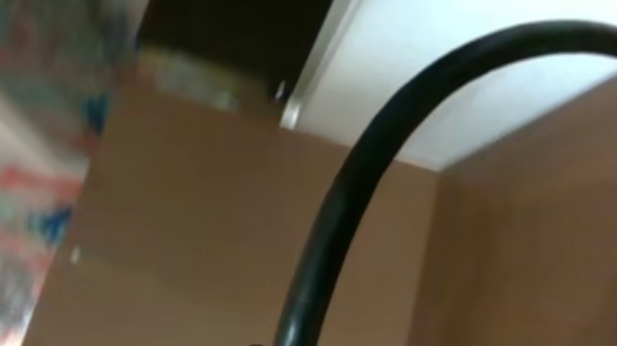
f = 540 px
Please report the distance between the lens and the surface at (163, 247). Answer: About 42.8 inches.
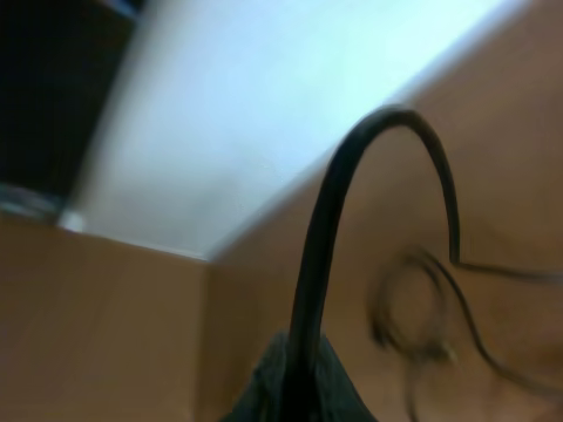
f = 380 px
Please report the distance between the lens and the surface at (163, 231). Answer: About 40.5 inches.
